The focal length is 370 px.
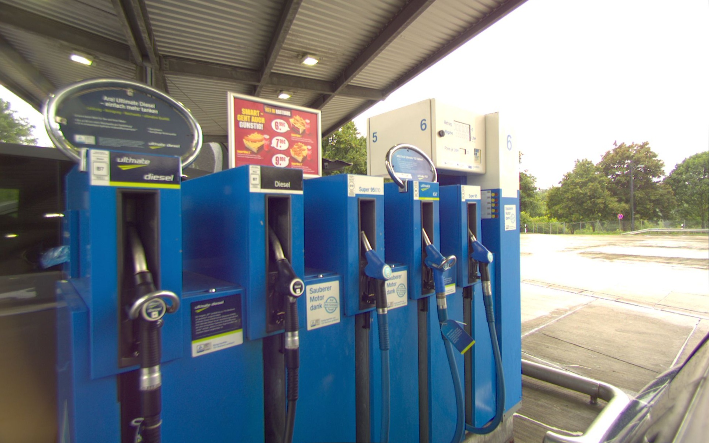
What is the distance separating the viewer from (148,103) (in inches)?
40.3

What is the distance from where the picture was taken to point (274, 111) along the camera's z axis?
137cm

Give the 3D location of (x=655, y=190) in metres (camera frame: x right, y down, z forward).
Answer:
(40.04, -3.33, 48.01)

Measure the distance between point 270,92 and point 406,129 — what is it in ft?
2.60

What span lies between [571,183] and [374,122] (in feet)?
190

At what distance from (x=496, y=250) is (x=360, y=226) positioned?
56.2 ft

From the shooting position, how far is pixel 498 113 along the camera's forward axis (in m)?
2.14

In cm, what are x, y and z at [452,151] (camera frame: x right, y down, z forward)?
(58, -36, 208)

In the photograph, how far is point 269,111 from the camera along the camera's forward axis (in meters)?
1.32

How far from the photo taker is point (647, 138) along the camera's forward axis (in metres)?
51.3

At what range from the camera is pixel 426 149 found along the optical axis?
1.89 metres

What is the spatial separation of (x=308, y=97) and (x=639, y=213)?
6748cm

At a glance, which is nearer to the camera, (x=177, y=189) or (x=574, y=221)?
(x=177, y=189)

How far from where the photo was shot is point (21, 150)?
183 cm

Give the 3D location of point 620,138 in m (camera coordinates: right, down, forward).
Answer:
(38.91, -10.83, 52.77)

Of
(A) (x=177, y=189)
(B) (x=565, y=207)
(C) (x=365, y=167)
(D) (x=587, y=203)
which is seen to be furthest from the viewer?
(B) (x=565, y=207)

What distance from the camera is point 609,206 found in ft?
157

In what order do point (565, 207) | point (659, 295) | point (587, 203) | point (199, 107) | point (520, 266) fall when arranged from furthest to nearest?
point (565, 207), point (587, 203), point (520, 266), point (659, 295), point (199, 107)

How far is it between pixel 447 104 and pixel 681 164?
221 ft

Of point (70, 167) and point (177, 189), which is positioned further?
point (70, 167)

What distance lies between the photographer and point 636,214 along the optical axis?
5394cm

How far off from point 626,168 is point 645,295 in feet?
171

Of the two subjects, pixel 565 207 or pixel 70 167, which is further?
pixel 565 207
